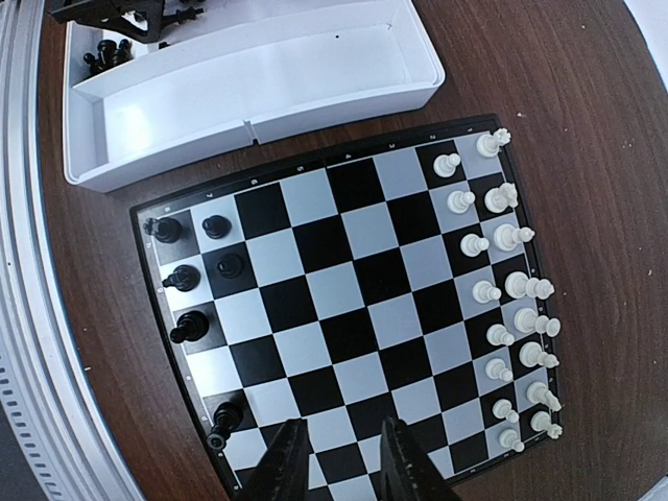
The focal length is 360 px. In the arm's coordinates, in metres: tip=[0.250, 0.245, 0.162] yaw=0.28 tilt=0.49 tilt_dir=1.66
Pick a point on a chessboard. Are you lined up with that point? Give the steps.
Chessboard: at (332, 281)
Going straight down, the gripper lands at: (322, 345)
Offset right in the picture ≈ 0.007 m
Offset up in the picture ≈ 0.043 m
Picture right, in the arm's axes = (cos(yaw), sin(yaw)) = (cos(0.28), sin(0.28)) = (0.961, 0.276)
Picture up, in the arm's axes = (-sin(yaw), cos(yaw)) = (-0.276, 0.961)
Move = offset right × picture right + offset up × picture up = 0.007 × (0.961, 0.276) + 0.043 × (-0.276, 0.961) = (-0.005, 0.043) m
Target = tip + move = (0.250, 0.245) + (-0.005, 0.043) = (0.245, 0.288) m
Length of the move = √((-0.005)² + 0.043²) = 0.043 m
Lined up (within 0.02 m)? 0.043 ≥ 0.02, so no
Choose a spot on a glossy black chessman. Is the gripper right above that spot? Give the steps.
Glossy black chessman: at (191, 328)
Going straight down, the gripper lands at: (322, 345)
Offset right in the picture ≈ -0.085 m
Offset up in the picture ≈ 0.013 m
Picture right, in the arm's axes = (cos(yaw), sin(yaw)) = (cos(0.28), sin(0.28)) = (0.961, 0.276)
Picture up, in the arm's axes = (-sin(yaw), cos(yaw)) = (-0.276, 0.961)
Move = offset right × picture right + offset up × picture up = -0.085 × (0.961, 0.276) + 0.013 × (-0.276, 0.961) = (-0.085, -0.011) m
Target = tip + move = (0.250, 0.245) + (-0.085, -0.011) = (0.165, 0.234) m
Length of the move = √((-0.085)² + (-0.011)²) = 0.086 m
Lined up (within 0.02 m)? 0.086 ≥ 0.02, so no
